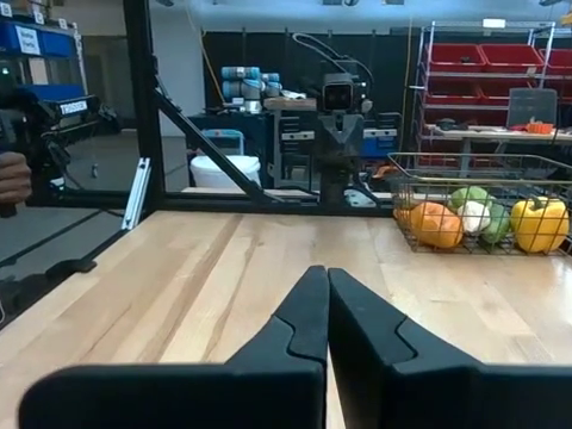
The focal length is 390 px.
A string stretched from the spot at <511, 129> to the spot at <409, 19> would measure 1.54 metres.
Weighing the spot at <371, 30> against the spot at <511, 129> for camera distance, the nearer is the spot at <511, 129>.
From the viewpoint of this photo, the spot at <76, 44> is 4.42 metres away.
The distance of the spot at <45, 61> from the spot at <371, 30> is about 3.40 metres.
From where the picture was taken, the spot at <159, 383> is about 0.04 metres away.
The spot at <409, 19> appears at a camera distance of 3.87 metres.
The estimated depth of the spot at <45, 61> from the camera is 4.08 metres.
